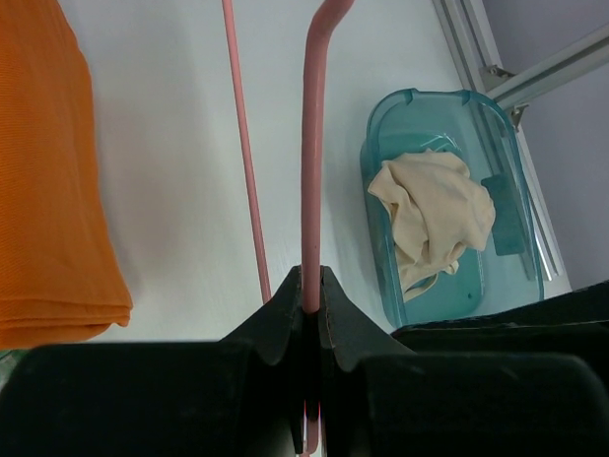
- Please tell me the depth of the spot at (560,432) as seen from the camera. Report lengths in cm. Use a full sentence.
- The camera sees the spot at (560,432) at a depth of 2.9cm.
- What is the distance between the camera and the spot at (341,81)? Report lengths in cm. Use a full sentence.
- The distance from the camera to the spot at (341,81) is 57.3cm.
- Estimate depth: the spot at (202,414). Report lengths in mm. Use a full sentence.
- The spot at (202,414) sits 31mm from the camera.
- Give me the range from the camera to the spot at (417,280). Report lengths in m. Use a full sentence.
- The range from the camera to the spot at (417,280) is 0.549m.
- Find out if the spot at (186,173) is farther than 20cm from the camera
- Yes.
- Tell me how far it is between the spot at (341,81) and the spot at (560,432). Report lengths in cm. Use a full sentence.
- The estimated distance from the spot at (560,432) to the spot at (341,81) is 59.4cm.
